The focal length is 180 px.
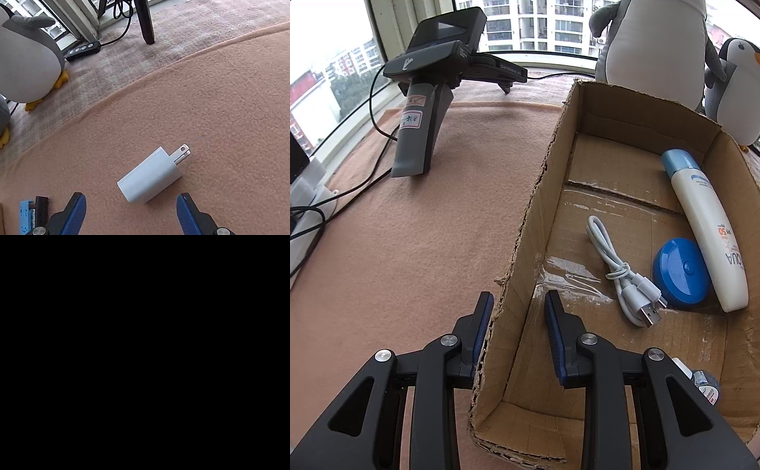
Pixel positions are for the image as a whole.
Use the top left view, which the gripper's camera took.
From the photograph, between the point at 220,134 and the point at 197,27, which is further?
the point at 197,27

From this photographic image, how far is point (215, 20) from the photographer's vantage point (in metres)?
0.242

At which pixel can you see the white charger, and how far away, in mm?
(149, 177), 130 mm

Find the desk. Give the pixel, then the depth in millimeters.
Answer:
(262,127), 151 millimeters

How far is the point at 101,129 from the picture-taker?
0.208 meters

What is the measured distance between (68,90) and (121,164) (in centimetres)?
16.0

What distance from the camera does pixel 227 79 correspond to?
0.186m

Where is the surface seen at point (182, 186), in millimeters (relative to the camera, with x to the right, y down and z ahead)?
(34, 60, 151)

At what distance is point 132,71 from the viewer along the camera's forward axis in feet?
0.783

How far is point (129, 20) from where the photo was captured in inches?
11.16

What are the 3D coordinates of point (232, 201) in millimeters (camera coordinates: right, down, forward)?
(77, 68, 131)

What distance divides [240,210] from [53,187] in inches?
8.26

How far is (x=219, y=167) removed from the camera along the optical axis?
0.148 metres

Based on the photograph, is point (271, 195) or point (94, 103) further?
point (94, 103)

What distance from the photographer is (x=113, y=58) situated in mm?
264

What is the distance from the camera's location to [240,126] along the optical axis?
15.9 centimetres

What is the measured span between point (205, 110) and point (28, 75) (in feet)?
0.808

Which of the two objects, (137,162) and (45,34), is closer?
(137,162)

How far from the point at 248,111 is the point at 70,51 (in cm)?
29.8
